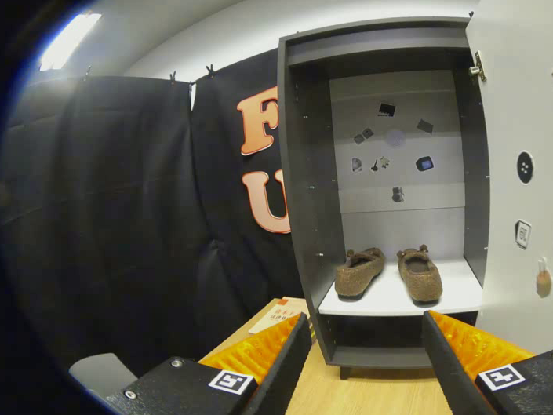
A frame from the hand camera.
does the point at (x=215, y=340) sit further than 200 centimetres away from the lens Nope
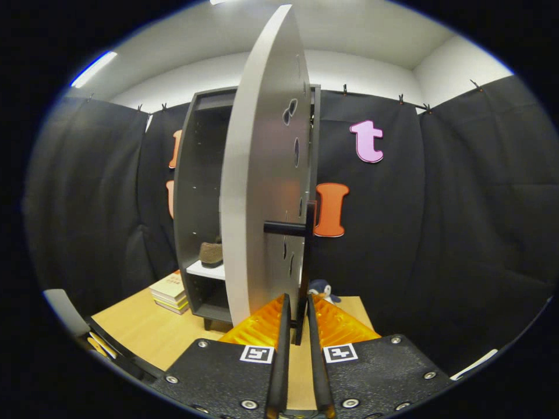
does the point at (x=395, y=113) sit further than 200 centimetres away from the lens Nope
